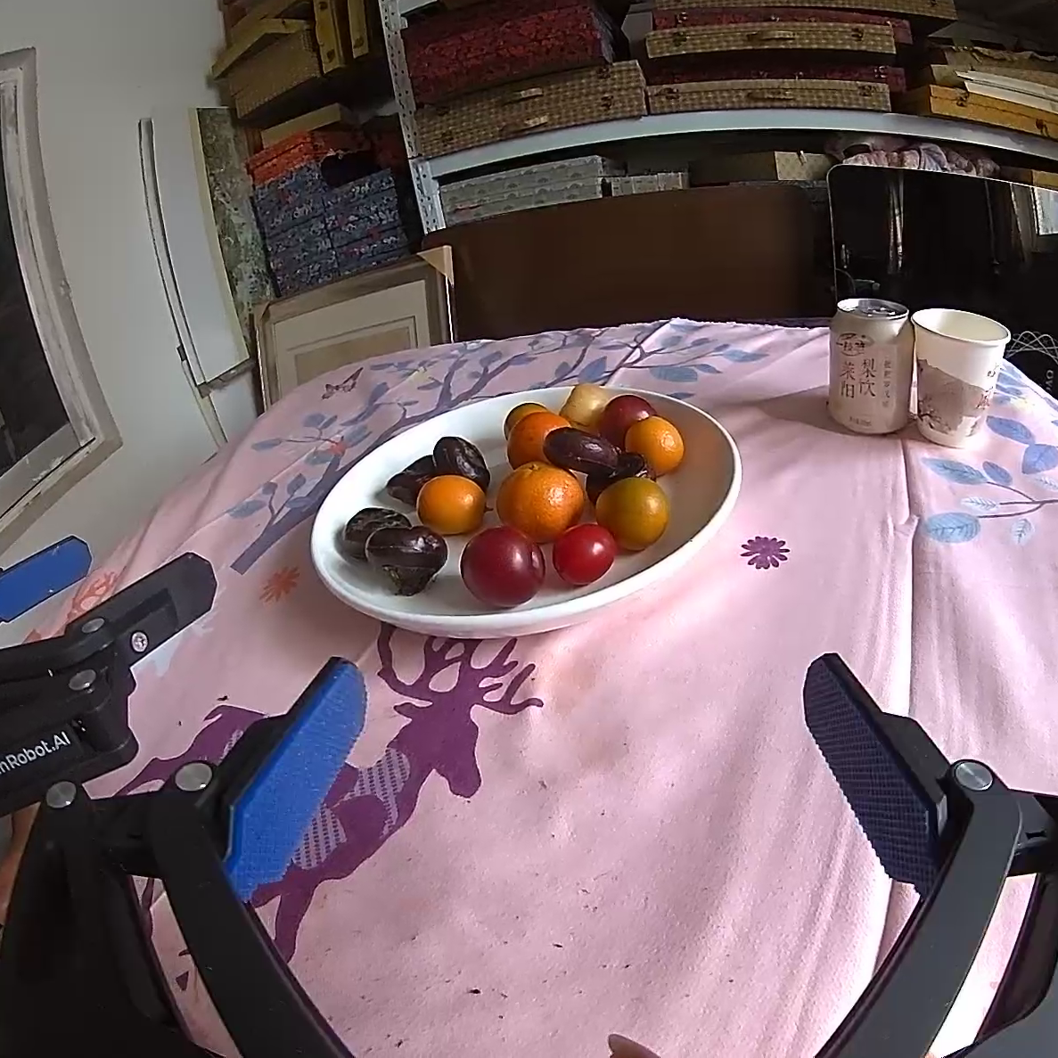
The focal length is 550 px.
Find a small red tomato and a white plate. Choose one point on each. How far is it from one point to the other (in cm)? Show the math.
Small red tomato: at (584, 553), depth: about 25.7 cm
White plate: at (709, 471), depth: about 31.2 cm
Offset in the image plane: about 8.3 cm
Depth offset = 31.2 - 25.7 = 5.5 cm
Distance = sqrt(offset in the image plane^2 + depth offset^2) = sqrt(8.3^2 + 5.5^2) = 10.0 cm
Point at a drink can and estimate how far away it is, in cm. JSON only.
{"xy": [871, 365], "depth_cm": 33.0}
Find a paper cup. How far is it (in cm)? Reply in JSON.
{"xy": [955, 374], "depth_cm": 29.1}
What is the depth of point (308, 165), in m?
1.18
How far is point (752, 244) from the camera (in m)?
1.02
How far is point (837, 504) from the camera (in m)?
0.30
